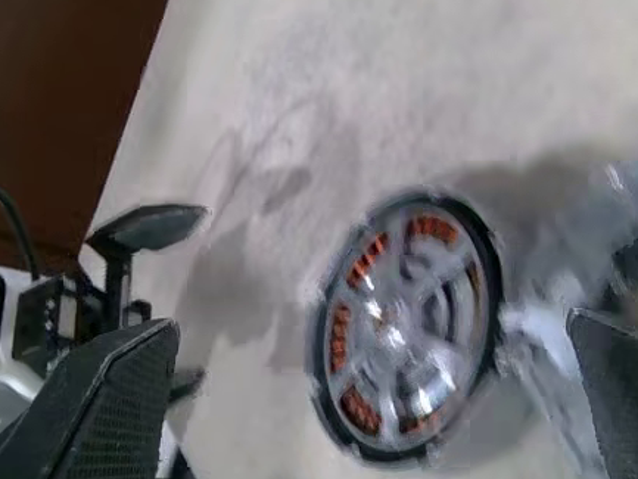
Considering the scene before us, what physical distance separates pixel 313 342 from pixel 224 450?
13.7 cm

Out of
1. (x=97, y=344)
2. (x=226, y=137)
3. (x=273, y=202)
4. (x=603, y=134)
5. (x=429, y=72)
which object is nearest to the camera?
(x=97, y=344)

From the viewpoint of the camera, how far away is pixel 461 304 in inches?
7.14

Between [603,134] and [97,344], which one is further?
[603,134]

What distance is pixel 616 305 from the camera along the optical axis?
14.5cm

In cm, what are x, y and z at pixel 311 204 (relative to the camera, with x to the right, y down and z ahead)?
(-0.4, -1.9, 32.1)

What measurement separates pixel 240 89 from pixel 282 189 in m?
0.125

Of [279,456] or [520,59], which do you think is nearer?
[520,59]

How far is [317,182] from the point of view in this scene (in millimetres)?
323

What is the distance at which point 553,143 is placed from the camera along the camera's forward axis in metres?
0.201

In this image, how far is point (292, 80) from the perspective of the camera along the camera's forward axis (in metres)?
0.374

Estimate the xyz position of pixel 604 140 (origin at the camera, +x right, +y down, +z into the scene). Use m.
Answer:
(0.090, -0.031, 0.185)

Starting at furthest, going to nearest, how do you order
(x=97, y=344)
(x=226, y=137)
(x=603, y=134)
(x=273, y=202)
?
(x=226, y=137) > (x=273, y=202) > (x=603, y=134) > (x=97, y=344)

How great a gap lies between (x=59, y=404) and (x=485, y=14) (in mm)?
231

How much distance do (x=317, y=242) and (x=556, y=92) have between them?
0.143 meters

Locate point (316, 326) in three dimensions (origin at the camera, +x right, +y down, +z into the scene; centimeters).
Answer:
(-0.1, 3.6, 23.9)

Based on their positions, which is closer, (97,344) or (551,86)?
(97,344)

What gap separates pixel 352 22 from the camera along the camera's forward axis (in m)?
0.330

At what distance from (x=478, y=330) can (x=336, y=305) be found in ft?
0.241

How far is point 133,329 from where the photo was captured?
0.303 feet

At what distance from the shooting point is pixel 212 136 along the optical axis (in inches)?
18.23

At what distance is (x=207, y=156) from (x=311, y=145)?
0.506 ft

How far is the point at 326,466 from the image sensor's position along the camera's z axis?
0.259 metres
